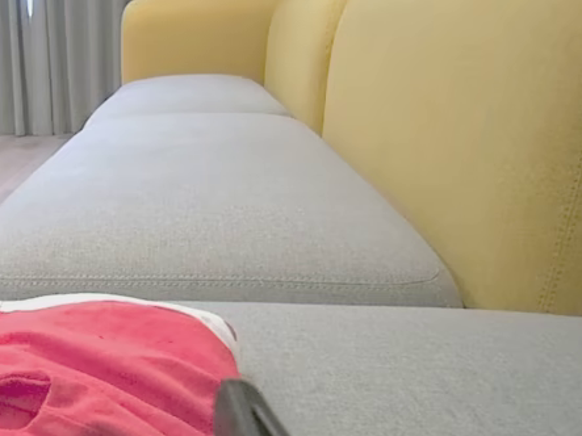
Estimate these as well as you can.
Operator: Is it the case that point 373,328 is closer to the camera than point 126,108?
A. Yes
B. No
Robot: A
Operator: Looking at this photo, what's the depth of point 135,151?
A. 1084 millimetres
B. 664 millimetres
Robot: A
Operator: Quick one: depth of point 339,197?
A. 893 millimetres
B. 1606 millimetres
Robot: A
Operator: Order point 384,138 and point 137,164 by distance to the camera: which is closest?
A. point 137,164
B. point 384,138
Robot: A
